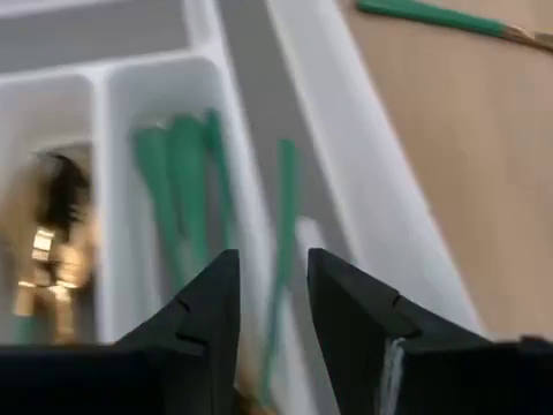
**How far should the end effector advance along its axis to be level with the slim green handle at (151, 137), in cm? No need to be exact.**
10 cm

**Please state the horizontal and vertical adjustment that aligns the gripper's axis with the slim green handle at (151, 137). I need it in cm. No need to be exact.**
5 cm to the left / 2 cm up

